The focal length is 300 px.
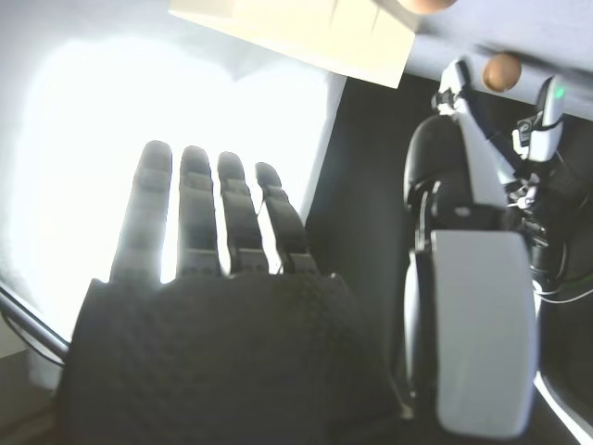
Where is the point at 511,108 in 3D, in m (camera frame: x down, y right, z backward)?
(-0.339, 0.558, -0.739)

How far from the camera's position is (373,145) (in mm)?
904

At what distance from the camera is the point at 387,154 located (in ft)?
2.951

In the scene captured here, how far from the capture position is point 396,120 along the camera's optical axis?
86.7 centimetres

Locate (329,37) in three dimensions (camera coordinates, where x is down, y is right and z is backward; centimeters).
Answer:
(-21.0, 3.3, -30.0)

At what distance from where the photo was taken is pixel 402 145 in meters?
0.879

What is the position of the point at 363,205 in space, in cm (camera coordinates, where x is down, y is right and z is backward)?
(-11.0, 21.4, -96.7)

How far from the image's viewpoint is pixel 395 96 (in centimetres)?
85.1

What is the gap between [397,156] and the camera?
0.892 m

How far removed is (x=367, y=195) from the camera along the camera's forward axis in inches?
37.53

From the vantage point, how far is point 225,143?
687 mm

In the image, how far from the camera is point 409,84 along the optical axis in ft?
2.743
